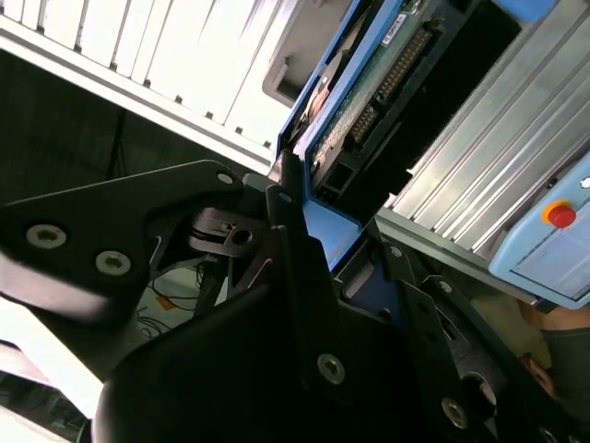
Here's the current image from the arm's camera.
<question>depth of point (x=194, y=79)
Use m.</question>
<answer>0.428 meters</answer>
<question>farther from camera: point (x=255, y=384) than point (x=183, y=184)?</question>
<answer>no</answer>
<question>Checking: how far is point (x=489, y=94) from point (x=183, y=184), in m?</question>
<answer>0.452 meters</answer>
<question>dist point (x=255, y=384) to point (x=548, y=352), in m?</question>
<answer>1.104 meters</answer>
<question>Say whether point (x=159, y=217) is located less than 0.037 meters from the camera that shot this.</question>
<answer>no</answer>
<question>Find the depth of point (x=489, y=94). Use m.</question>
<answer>0.438 meters</answer>
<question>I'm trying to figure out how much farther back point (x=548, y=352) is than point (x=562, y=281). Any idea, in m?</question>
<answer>0.347 meters</answer>
